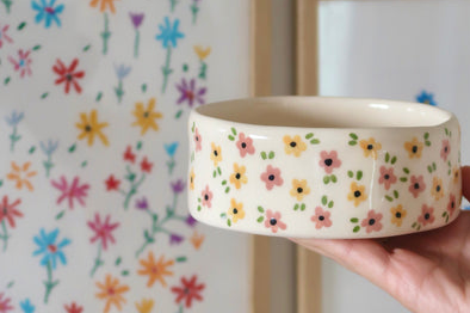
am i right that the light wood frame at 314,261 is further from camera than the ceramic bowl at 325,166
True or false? true
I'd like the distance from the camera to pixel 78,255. 1.23 meters
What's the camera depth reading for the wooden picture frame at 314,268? 1.28 meters
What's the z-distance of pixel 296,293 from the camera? 1.31 meters
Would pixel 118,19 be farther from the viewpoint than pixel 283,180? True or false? true
